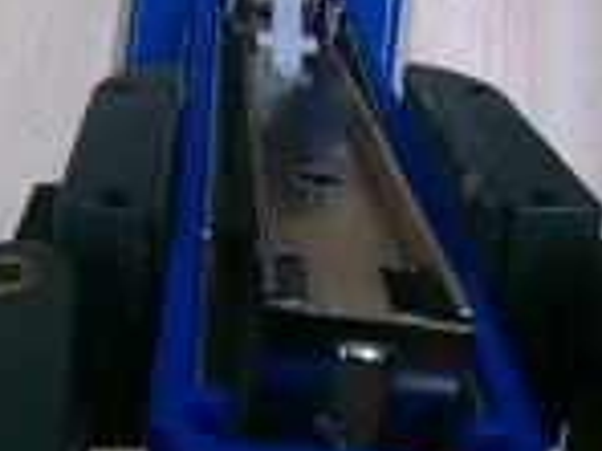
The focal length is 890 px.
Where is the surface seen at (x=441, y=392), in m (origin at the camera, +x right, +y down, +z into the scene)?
(0.010, 0.012, 0.069)

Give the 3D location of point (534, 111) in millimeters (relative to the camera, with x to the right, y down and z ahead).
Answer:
(46, -23, 177)

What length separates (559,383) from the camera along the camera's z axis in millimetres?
81

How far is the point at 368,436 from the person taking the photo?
0.070m

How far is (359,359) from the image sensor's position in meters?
0.067

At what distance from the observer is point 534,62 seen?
0.180m

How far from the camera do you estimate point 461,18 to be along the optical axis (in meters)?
0.182

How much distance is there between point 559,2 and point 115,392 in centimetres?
14.3

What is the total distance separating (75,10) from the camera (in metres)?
0.170

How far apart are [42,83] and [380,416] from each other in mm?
119

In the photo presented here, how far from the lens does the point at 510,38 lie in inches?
7.15

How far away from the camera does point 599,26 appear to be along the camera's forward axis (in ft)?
0.609

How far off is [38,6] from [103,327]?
0.114 m

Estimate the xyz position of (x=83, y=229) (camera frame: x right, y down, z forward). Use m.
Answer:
(-0.018, 0.000, 0.072)

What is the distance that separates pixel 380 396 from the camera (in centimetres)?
6.9
